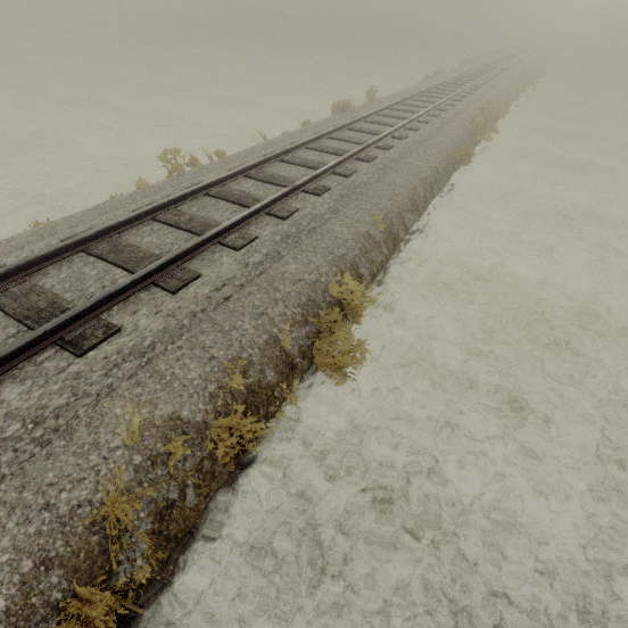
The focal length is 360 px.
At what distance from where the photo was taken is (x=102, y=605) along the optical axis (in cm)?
248

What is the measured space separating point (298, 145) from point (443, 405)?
798 cm

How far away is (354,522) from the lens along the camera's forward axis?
3851 mm

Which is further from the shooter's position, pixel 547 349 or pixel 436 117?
pixel 436 117

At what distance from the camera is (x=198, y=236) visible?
6.21 m

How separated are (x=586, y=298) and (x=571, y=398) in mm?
3257

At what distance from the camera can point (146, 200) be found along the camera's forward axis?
724cm

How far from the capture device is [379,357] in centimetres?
583

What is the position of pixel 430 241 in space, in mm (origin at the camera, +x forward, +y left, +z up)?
(9015, -2839, 1774)

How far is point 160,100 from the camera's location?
792 inches

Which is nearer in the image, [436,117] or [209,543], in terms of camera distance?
[209,543]

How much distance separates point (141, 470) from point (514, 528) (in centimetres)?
388

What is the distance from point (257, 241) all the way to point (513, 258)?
20.7 feet

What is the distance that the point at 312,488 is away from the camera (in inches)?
161

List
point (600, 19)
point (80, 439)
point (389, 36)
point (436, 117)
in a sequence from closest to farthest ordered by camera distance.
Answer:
point (80, 439) < point (436, 117) < point (600, 19) < point (389, 36)

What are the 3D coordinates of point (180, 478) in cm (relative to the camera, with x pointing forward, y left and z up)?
(349, 130, -159)

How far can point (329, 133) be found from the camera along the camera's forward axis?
37.4 feet

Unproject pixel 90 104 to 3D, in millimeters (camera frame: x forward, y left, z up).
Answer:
(18070, 11448, 10735)

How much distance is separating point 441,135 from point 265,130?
800 centimetres

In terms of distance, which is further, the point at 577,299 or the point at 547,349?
the point at 577,299

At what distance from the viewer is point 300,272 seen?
5837mm

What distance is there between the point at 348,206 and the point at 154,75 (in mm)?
26201

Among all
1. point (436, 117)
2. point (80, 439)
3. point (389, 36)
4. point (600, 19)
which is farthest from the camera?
point (389, 36)
